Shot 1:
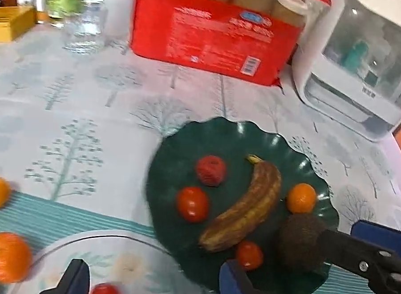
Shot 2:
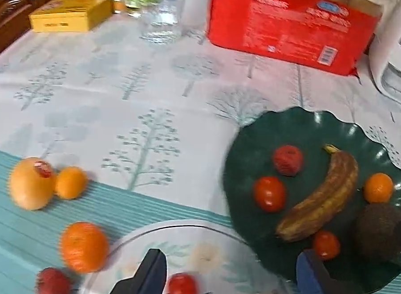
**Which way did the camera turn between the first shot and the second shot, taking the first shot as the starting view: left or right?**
left

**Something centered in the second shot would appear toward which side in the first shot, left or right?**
left

